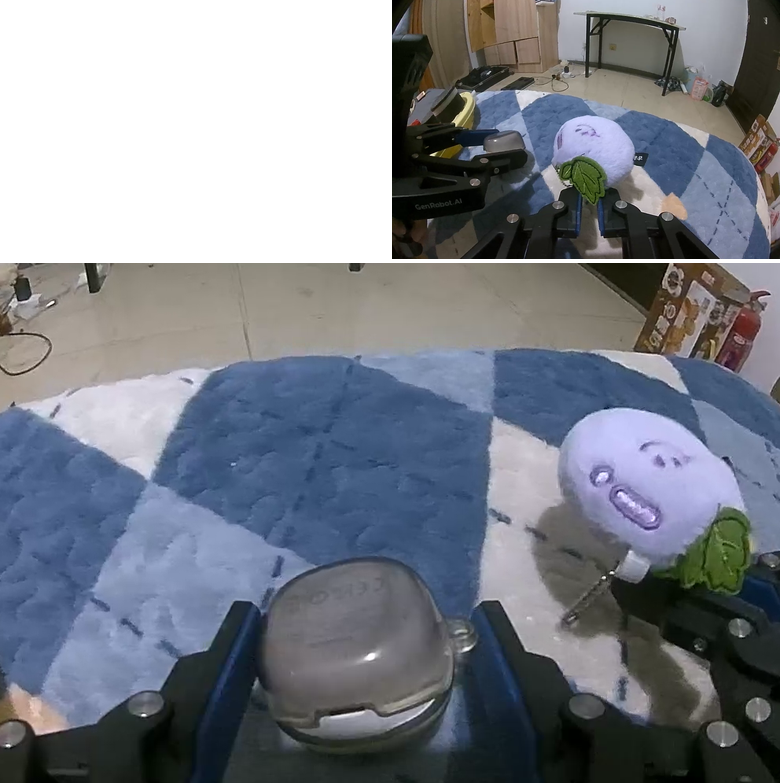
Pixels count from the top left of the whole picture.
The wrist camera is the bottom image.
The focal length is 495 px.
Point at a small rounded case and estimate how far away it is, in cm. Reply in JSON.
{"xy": [357, 665], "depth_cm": 10.2}
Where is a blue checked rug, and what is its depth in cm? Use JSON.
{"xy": [289, 485], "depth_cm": 20.0}
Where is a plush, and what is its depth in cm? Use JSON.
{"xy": [642, 491], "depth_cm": 13.5}
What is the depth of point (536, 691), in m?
0.085
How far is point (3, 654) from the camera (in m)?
0.131
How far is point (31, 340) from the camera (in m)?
1.135
